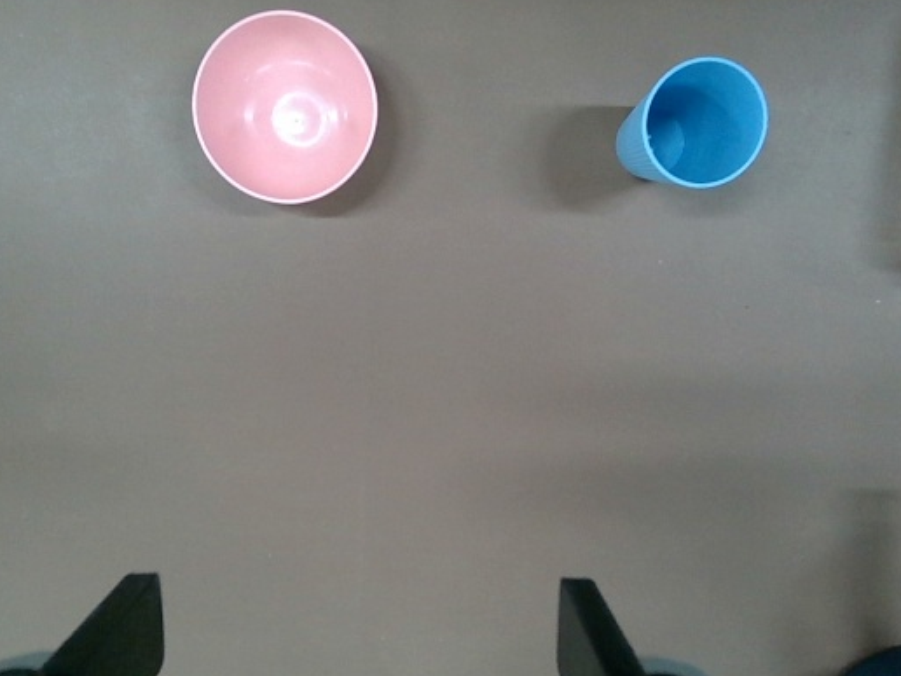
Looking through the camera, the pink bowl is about 52.5 cm away.
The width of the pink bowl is 13.5 cm.
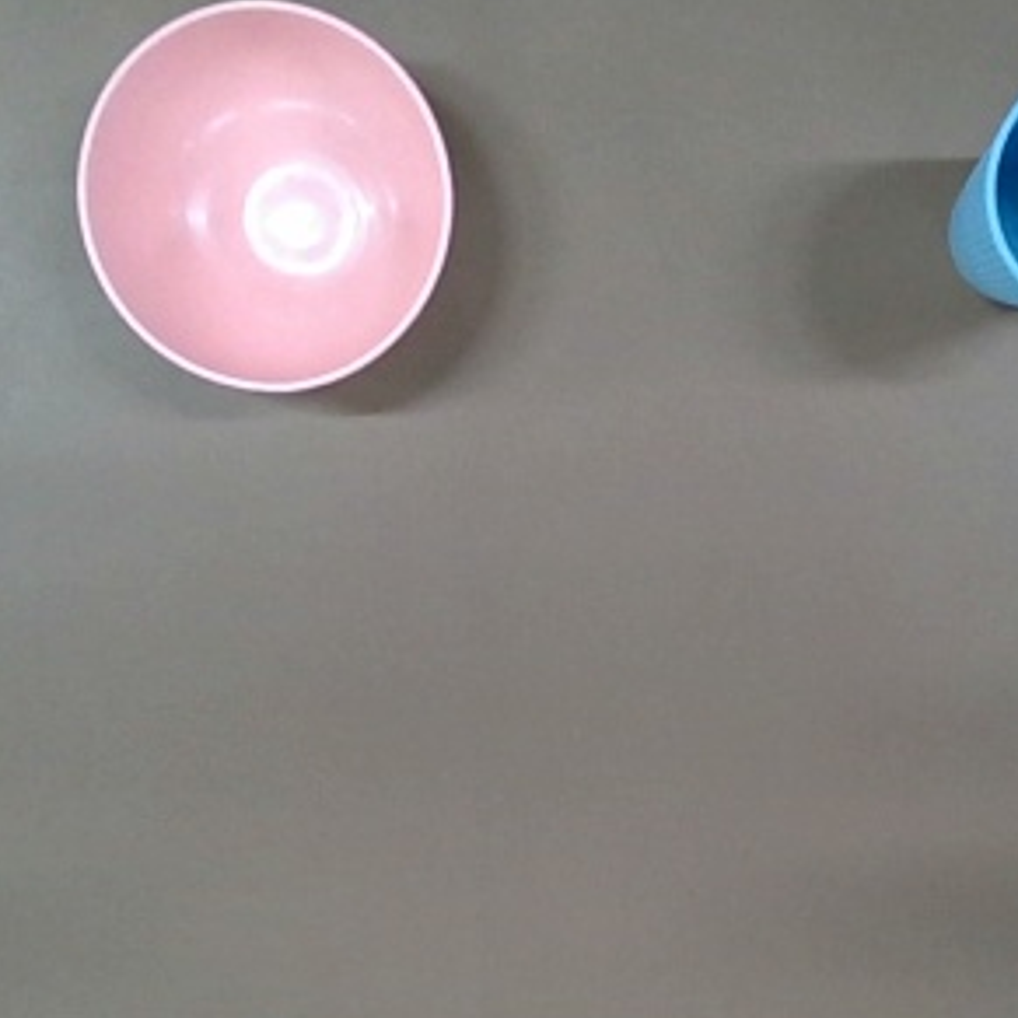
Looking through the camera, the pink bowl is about 52.3 cm away.
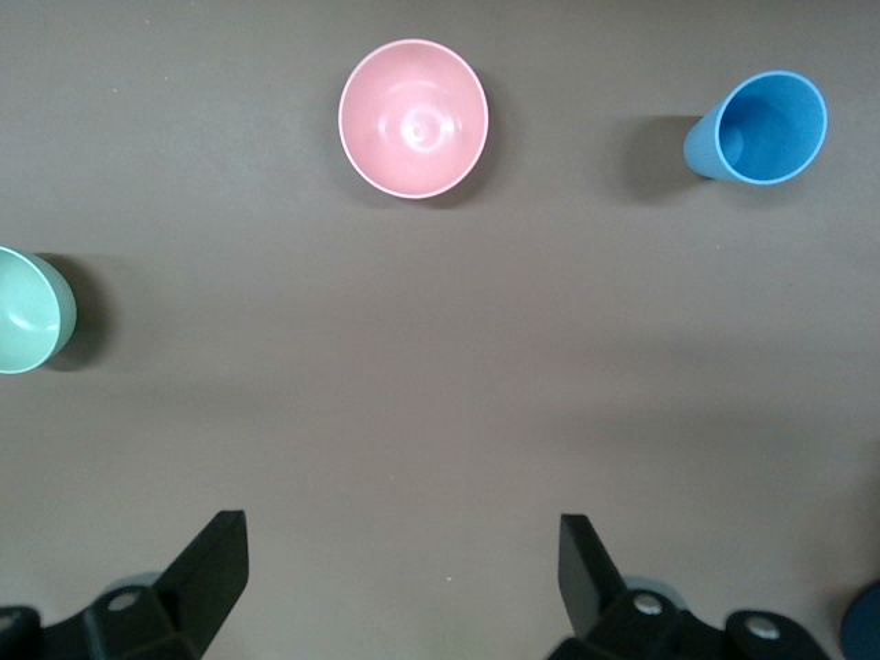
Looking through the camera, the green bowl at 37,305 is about 59.0 cm away.
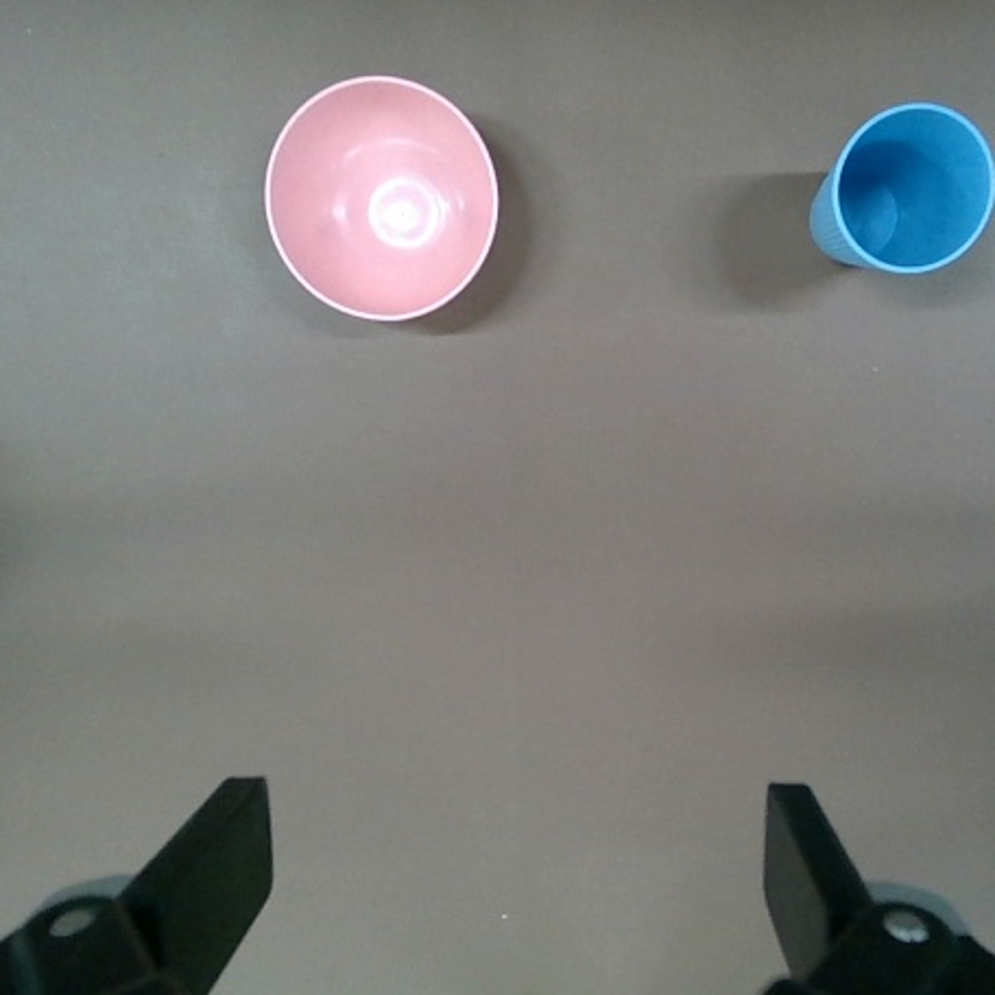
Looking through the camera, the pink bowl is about 51.8 cm away.
